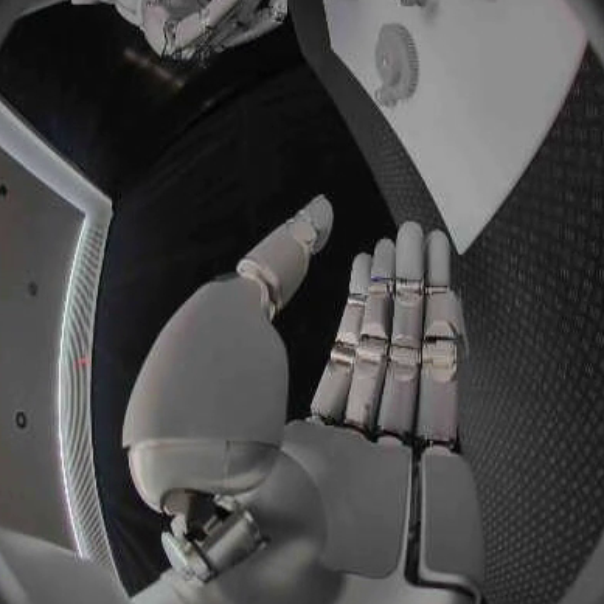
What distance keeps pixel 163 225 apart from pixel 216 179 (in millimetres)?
389

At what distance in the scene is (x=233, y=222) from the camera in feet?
3.038

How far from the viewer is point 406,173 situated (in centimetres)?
23.7

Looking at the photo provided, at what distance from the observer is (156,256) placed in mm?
991

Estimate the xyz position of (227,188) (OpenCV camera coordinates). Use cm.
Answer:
(-39.3, -48.1, 100.4)

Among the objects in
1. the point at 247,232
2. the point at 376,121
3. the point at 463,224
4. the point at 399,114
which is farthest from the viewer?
the point at 247,232

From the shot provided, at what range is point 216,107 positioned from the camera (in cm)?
130.9

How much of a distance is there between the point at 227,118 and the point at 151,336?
1.255 meters

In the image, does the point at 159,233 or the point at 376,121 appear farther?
the point at 159,233

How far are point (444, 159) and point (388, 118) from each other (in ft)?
0.373

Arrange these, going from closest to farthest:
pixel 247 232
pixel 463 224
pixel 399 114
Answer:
pixel 463 224 < pixel 399 114 < pixel 247 232

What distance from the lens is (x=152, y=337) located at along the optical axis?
0.851 metres

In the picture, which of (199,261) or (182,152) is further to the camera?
(182,152)

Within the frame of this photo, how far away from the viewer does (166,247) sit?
98.9 centimetres

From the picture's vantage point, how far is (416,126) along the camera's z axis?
0.167 metres

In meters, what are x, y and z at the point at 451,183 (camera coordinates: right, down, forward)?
(0.136, -0.086, 0.150)

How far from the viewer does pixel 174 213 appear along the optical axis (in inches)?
41.57

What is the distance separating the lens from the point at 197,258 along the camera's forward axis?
0.914m

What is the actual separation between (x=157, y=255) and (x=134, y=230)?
412 millimetres

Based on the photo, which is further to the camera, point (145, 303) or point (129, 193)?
point (129, 193)

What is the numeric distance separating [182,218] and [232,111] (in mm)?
789

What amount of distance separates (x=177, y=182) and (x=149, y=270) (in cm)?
52.1

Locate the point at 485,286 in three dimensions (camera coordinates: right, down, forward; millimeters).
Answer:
(164, -11, 145)
